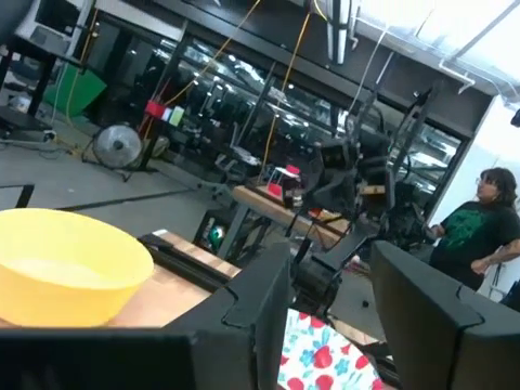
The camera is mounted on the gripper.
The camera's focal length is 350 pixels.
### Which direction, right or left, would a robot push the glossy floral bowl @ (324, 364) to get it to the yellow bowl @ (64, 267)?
left

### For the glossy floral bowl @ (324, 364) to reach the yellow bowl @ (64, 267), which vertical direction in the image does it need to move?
up

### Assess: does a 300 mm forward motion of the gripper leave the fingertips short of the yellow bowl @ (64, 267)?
no

